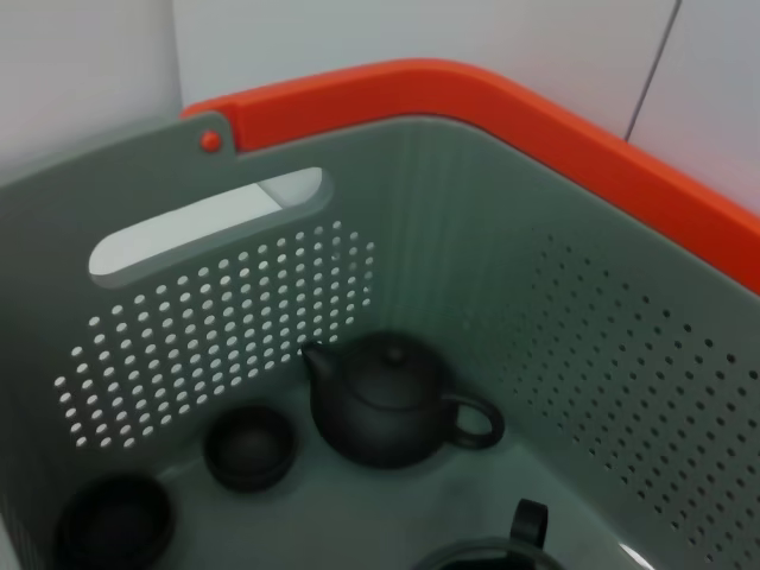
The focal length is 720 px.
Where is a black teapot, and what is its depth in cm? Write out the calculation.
Location: (386, 403)
Edges: (393, 333), (415, 462)
Size in pixels = sqrt((415 - 393)^2 + (462 - 333)^2) = 131 px
Actual size: about 7.4 cm
Depth = focal length * actual size / size in pixels = 720 * 7.4 / 131 = 40.7 cm
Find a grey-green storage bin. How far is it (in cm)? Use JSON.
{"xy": [582, 282], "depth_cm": 32.8}
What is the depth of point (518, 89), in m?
0.319
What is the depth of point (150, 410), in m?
0.357
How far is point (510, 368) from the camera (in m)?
0.396
